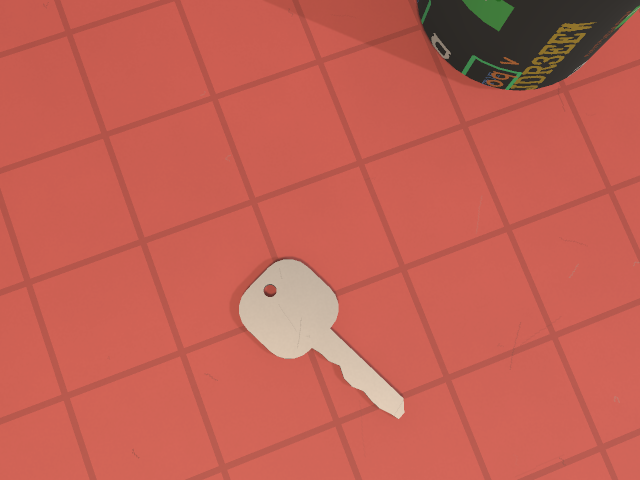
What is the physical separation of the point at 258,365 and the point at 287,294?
0.023m

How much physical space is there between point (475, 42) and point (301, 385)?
114 millimetres

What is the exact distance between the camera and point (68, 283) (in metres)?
0.237

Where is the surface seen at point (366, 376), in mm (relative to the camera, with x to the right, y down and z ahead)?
(14, 41, 235)

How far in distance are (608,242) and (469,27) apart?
0.083 metres

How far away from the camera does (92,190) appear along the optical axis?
9.55 inches

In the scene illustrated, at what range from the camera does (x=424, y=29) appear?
251 mm

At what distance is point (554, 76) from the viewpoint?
0.792 feet

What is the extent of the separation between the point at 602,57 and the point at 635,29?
0.051 ft

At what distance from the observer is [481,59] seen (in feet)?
0.770

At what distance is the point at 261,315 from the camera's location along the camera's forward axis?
0.236m

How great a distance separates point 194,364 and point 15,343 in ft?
0.175

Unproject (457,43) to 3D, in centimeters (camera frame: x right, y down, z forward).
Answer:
(4.1, -5.9, 23.6)

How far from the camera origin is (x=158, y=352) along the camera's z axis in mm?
235

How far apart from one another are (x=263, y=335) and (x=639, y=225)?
0.409 feet

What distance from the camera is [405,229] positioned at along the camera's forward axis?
0.807ft

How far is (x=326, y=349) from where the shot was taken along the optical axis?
236mm

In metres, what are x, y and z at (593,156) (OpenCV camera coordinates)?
(0.088, -0.027, 0.254)
